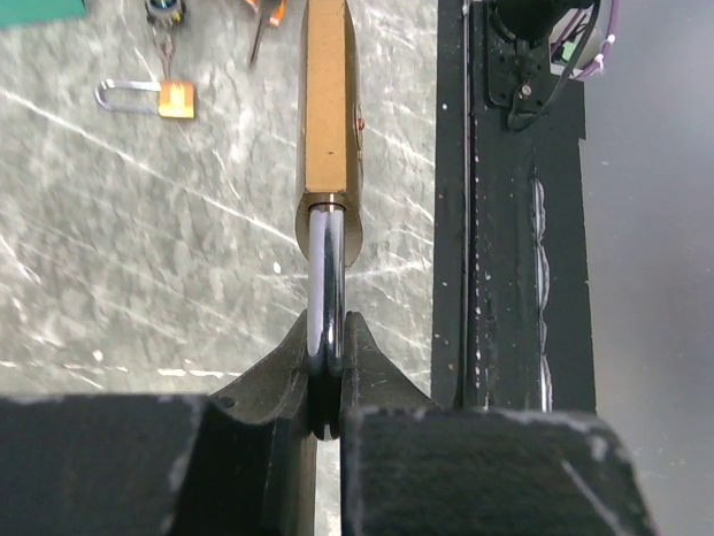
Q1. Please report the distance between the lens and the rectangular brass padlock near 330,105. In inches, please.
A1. 3.7 in

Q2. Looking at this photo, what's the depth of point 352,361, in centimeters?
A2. 10.0 cm

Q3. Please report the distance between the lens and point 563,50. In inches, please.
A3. 18.4 in

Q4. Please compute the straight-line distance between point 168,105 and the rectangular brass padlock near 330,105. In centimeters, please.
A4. 31.1 cm

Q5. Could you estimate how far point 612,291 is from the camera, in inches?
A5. 16.9 in

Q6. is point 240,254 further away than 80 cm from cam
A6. no

